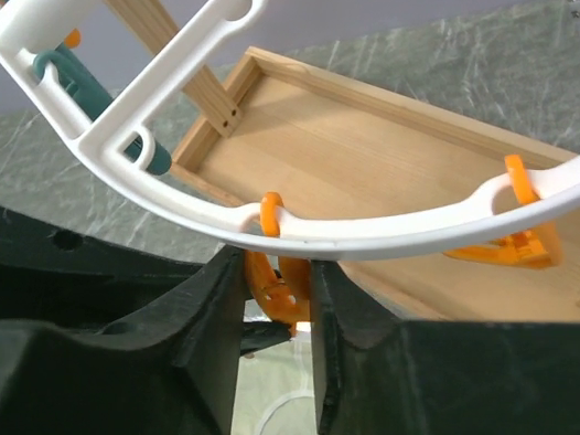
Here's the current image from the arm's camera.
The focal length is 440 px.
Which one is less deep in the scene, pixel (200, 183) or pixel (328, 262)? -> Pixel (328, 262)
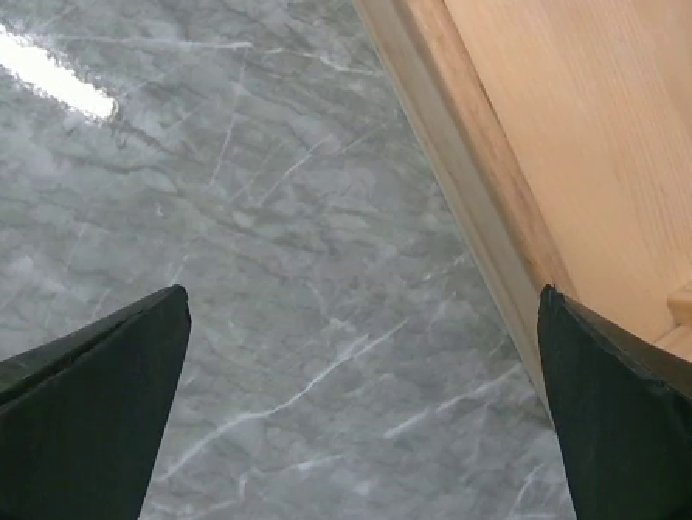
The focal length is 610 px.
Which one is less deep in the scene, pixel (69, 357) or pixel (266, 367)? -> Pixel (69, 357)
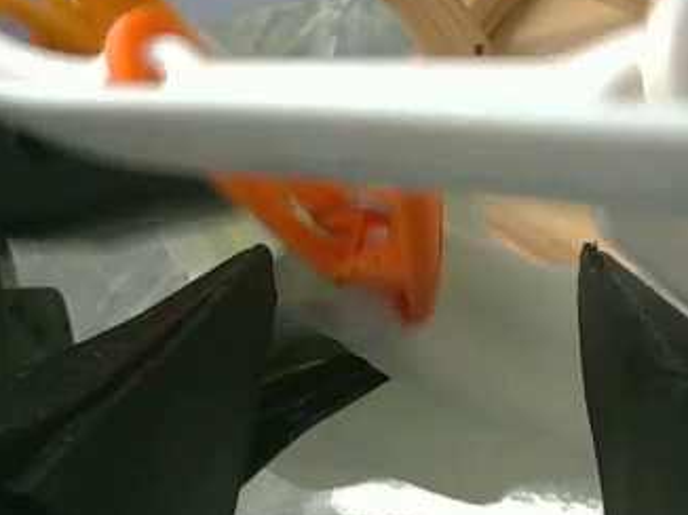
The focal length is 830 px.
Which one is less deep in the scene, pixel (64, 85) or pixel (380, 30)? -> Pixel (64, 85)
